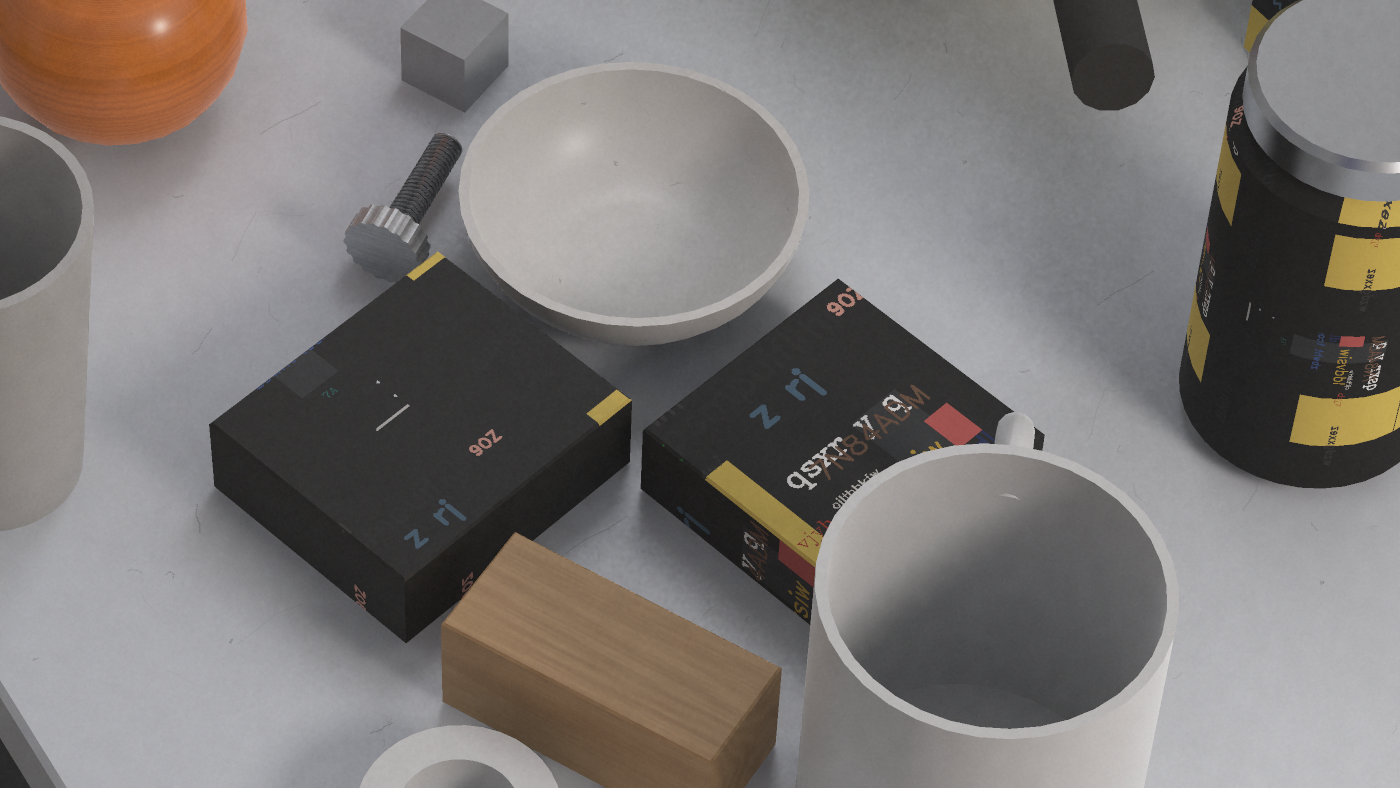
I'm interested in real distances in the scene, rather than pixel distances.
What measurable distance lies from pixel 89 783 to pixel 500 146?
0.761 ft

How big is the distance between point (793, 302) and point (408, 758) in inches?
7.98

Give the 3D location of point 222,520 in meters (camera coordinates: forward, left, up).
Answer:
(1.232, 0.132, -0.035)

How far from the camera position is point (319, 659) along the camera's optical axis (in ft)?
3.951

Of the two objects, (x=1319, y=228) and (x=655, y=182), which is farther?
(x=655, y=182)

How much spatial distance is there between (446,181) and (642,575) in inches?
6.05

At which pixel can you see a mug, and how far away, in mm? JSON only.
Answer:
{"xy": [987, 626], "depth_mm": 1180}

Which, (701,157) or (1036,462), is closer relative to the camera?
(1036,462)

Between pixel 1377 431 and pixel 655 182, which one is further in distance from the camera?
pixel 655 182

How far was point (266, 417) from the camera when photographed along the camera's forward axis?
3.996 feet

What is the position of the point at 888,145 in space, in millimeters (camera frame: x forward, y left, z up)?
(1327, -56, 74)

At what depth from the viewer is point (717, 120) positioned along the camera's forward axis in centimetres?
130.2

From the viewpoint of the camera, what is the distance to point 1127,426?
1.264 meters

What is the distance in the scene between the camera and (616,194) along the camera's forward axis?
1306mm

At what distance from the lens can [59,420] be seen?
120.0cm

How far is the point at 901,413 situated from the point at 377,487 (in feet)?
0.478

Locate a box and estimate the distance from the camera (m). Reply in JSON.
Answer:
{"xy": [806, 434], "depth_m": 1.222}

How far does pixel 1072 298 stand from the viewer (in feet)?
4.241

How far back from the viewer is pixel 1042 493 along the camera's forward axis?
1131 mm
